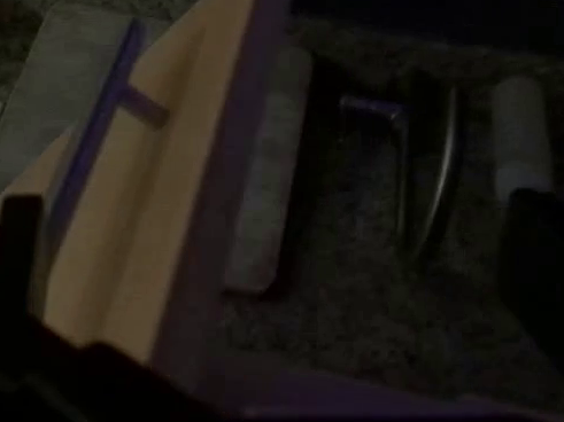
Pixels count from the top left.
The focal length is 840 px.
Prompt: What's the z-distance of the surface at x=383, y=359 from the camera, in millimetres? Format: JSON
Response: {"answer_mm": 995}

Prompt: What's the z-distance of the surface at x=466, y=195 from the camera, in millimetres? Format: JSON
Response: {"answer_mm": 1162}

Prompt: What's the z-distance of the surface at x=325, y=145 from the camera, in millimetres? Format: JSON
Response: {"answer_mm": 1157}

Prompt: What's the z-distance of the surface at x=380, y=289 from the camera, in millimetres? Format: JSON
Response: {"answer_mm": 1049}

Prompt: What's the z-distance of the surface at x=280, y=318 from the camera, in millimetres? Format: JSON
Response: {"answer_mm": 1001}

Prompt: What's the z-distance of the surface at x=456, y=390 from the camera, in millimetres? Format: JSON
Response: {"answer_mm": 989}

